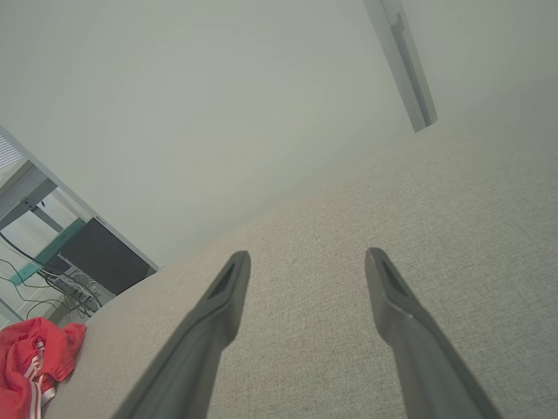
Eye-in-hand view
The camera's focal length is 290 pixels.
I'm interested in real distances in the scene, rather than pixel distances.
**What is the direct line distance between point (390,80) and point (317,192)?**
About 40.6cm

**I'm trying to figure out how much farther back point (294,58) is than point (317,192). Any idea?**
About 21.2cm

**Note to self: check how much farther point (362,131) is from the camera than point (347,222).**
About 41.5cm

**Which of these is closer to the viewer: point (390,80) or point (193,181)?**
Point (390,80)

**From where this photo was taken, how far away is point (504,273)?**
About 19.1cm

